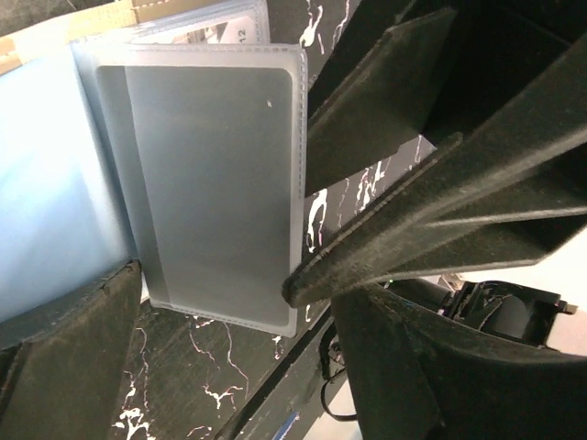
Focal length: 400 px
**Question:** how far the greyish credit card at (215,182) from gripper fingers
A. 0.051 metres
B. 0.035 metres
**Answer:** A

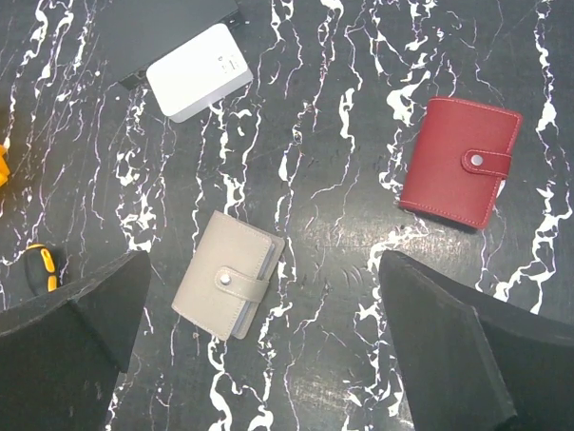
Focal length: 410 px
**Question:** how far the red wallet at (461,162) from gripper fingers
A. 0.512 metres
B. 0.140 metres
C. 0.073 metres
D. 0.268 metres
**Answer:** D

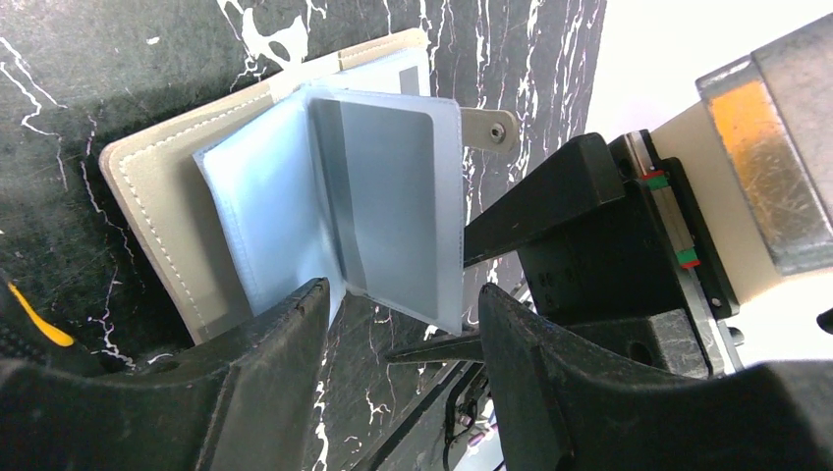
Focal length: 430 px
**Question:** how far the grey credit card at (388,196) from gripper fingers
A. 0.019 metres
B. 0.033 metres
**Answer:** B

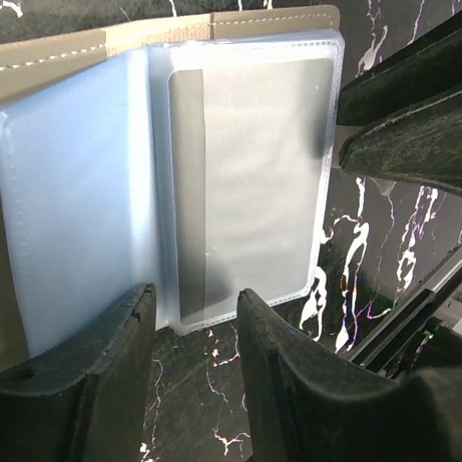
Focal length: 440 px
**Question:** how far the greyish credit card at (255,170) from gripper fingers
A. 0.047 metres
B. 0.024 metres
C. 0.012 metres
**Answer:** A

